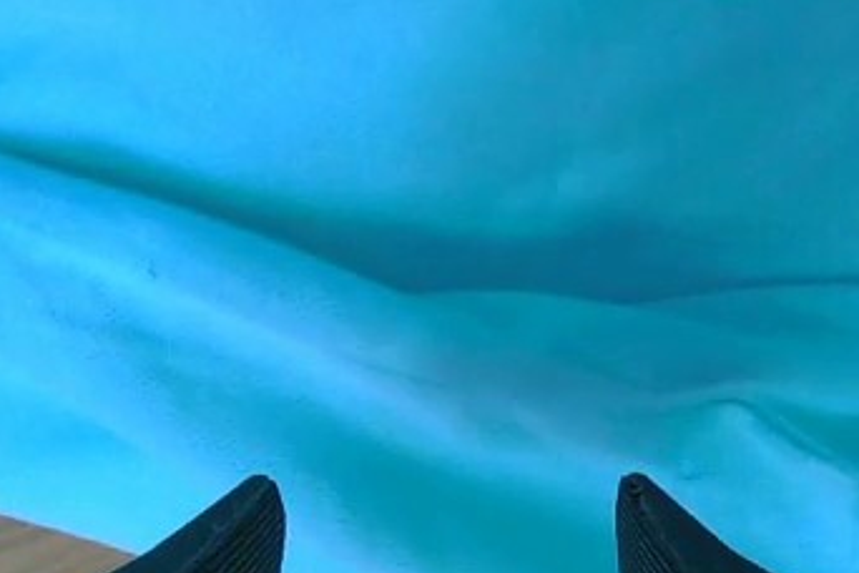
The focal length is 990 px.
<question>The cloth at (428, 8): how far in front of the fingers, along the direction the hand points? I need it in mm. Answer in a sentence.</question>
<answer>Counting only the direction the gripper points, the cloth at (428, 8) is ahead of the jaw tips by 70 mm.</answer>
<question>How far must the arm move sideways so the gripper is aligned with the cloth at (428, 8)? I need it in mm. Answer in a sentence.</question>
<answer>In the left-right direction, the cloth at (428, 8) is displaced from the claw by 3 mm to the left.</answer>
